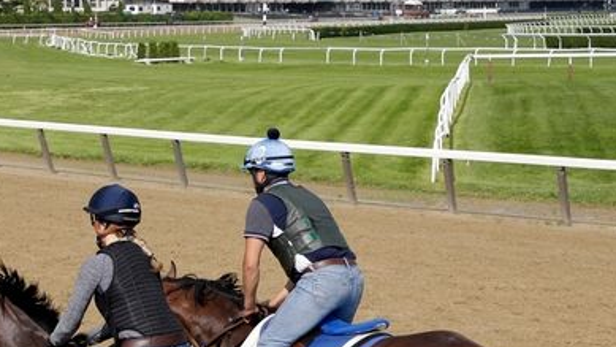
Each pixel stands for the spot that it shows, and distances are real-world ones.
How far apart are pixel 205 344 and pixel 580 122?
839 inches

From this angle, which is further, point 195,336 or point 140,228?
point 140,228

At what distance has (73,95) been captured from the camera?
38989 millimetres

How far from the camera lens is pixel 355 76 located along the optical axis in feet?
146

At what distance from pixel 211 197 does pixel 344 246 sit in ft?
39.7

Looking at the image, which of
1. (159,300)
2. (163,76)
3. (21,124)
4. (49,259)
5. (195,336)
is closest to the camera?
(159,300)

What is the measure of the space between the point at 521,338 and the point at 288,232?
502cm

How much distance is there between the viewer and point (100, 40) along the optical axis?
7269 centimetres

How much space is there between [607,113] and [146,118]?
11.4 meters

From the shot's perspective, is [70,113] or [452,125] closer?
[452,125]

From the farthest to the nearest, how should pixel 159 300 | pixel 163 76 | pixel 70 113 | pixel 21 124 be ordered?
pixel 163 76 > pixel 70 113 > pixel 21 124 > pixel 159 300

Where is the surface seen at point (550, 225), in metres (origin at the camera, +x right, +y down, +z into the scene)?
(3.12, 0.68, 16.73)

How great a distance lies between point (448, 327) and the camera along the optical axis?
38.2 ft

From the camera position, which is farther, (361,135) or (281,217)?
(361,135)

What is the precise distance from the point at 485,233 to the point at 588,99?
52.3ft

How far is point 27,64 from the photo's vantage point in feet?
186

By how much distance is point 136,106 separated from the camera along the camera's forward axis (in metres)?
35.1

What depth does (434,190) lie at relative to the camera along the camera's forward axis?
1979 cm

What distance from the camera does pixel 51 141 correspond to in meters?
27.7

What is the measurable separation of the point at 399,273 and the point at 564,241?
9.18 ft

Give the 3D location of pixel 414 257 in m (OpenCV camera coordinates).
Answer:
(1.21, 0.96, 14.69)

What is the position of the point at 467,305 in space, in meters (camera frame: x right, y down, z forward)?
(1.54, 1.27, 12.42)

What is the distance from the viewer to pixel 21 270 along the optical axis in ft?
44.8
